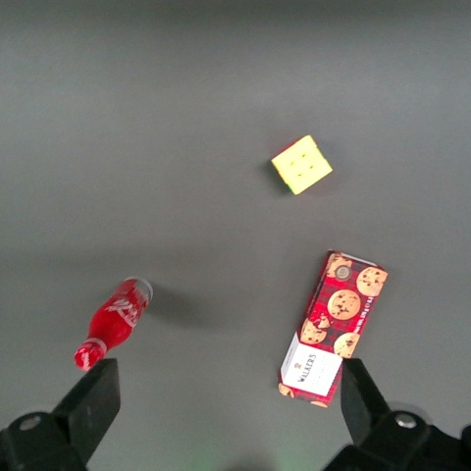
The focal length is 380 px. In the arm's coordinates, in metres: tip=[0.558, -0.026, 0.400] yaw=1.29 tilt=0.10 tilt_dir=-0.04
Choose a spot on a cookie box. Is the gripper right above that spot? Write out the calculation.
Cookie box: at (344, 296)
Going straight down, the gripper lands at: (237, 208)
Gap right in the image ≈ 0.154 m
Gap up in the image ≈ -0.129 m
Image right, in the arm's axes = (cos(yaw), sin(yaw)) = (cos(1.29), sin(1.29)) = (0.277, 0.961)
Image up, in the arm's axes = (-sin(yaw), cos(yaw)) = (-0.961, 0.277)
Move = gap right × image right + gap up × image up = 0.154 × (0.277, 0.961) + (-0.129) × (-0.961, 0.277) = (0.167, 0.112) m
Goal = tip + move = (0.558, -0.026) + (0.167, 0.112) = (0.725, 0.086) m
Length of the move = √(0.167² + 0.112²) = 0.201 m
Lined up (within 0.02 m)? 0.201 ≥ 0.02, so no
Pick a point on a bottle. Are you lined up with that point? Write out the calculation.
Bottle: at (113, 323)
Going straight down, the gripper lands at: (237, 208)
Gap right in the image ≈ -0.154 m
Gap up in the image ≈ -0.118 m
Image right, in the arm's axes = (cos(yaw), sin(yaw)) = (cos(1.29), sin(1.29)) = (0.277, 0.961)
Image up, in the arm's axes = (-sin(yaw), cos(yaw)) = (-0.961, 0.277)
Move = gap right × image right + gap up × image up = -0.154 × (0.277, 0.961) + (-0.118) × (-0.961, 0.277) = (0.071, -0.181) m
Goal = tip + move = (0.558, -0.026) + (0.071, -0.181) = (0.629, -0.207) m
Length of the move = √(0.071² + (-0.181)²) = 0.194 m
Lined up (within 0.02 m)? 0.194 ≥ 0.02, so no
